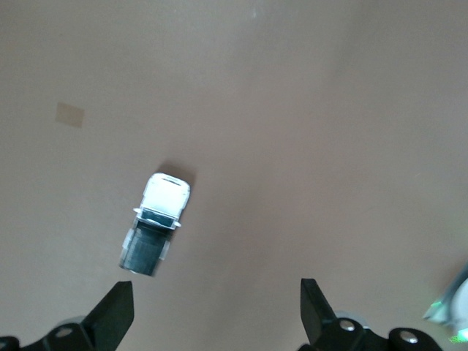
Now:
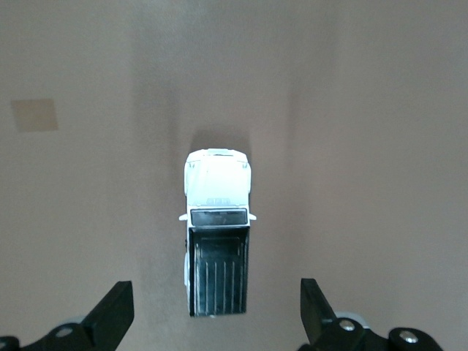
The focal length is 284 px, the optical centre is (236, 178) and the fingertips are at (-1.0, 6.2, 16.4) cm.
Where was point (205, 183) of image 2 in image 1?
[157, 196]
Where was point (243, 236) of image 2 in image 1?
[167, 234]
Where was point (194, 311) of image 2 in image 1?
[123, 266]
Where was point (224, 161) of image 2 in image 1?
[173, 187]
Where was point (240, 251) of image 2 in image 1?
[162, 242]
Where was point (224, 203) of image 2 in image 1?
[164, 210]
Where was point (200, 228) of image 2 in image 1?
[144, 220]
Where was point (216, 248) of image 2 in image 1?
[149, 235]
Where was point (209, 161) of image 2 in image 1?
[164, 183]
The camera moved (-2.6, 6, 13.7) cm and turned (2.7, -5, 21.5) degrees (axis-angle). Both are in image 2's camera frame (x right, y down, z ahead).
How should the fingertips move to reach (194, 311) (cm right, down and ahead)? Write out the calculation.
Match in image 1: (123, 266)
Lens distortion: small
With the camera's turn undone = (123, 266) rotated by (-2.7, 5, -21.5) degrees = (190, 309)
Shift in x = 190 - 194 = -4 px, too small to triangulate
Depth by eye ~ 20.8 cm
Right of the camera = (x - centre x) * depth / focal length = (194 - 236) * 20.8 / 284 = -3.1 cm
Down from the camera = (y - centre y) * depth / focal length = (311 - 178) * 20.8 / 284 = 9.7 cm
Offset = (right, down, depth) - fingertips = (-3.1, 9.7, 20.8) - (-1.0, 6.2, 16.4) = (-2.1, 3.5, 4.4) cm
If I closed now, would that point be between the fingertips? no
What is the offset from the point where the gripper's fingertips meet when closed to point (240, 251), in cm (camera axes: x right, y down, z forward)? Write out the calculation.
Match in image 1: (162, 242)
Lens distortion: small
With the camera's turn undone = (162, 242) rotated by (-2.7, 5, -21.5) degrees = (217, 273)
Shift in x = 217 - 240 = -23 px
Pixels from centre = 217 - 236 = -19 px
Depth = (focal length * move right - pixels from centre * move ahead) / shift = (284 * (-2.6) - (-19) * 13.7) / (-23) = (-738.4 - (-260.3)) / (-23) = -478.1 / (-23) = 20.8 cm
Right of the camera = (x - centre x) * depth / focal length = (240 - 236) * 20.8 / 284 = 0.3 cm
Down from the camera = (y - centre y) * depth / focal length = (251 - 178) * 20.8 / 284 = 5.3 cm
Offset = (right, down, depth) - fingertips = (0.3, 5.3, 20.8) - (-1.0, 6.2, 16.4) = (1.3, -0.9, 4.4) cm
If I closed now, would that point be between the fingertips? no
